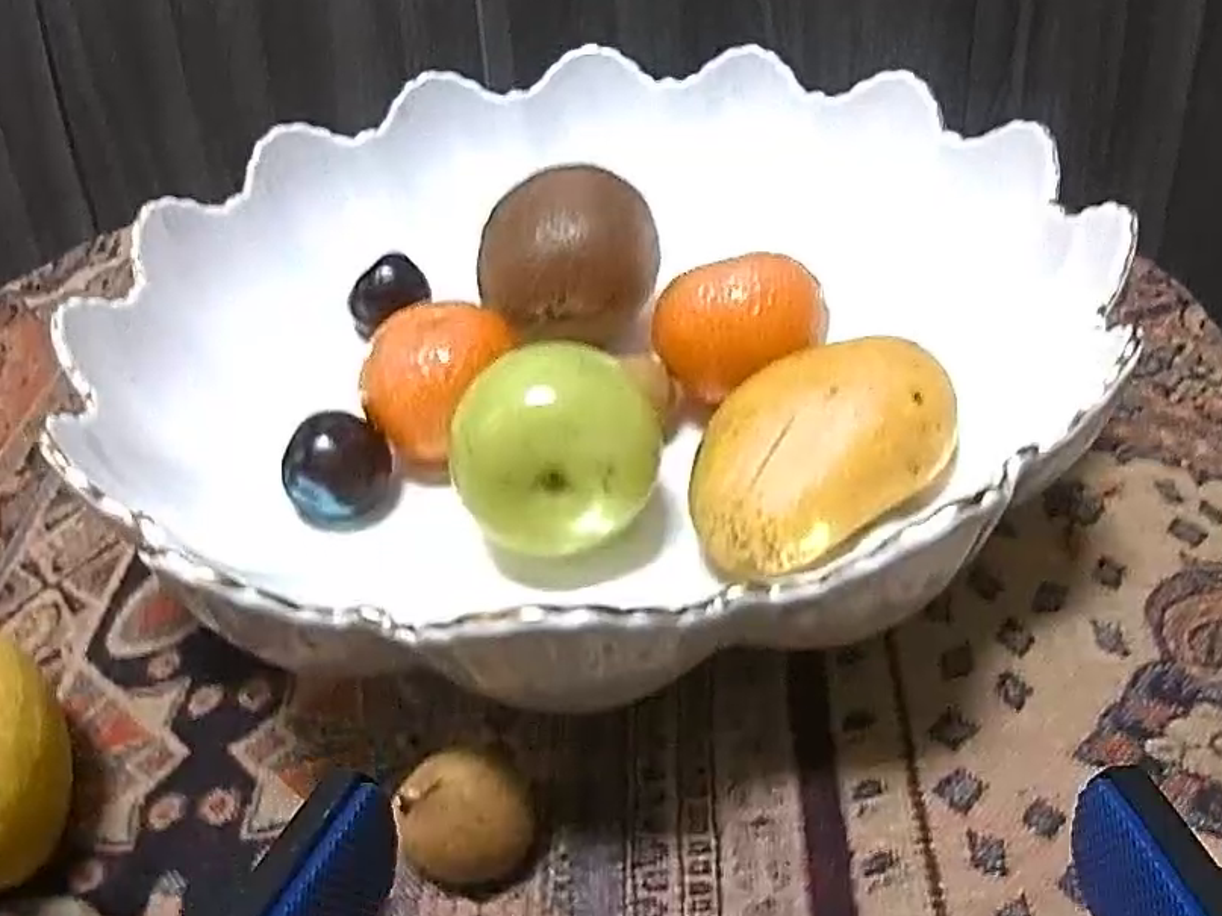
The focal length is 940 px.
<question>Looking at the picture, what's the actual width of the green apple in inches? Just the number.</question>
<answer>1.8</answer>
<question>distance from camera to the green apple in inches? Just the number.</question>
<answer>7.6</answer>
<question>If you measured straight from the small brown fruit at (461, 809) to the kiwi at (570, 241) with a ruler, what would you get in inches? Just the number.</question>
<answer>6.3</answer>
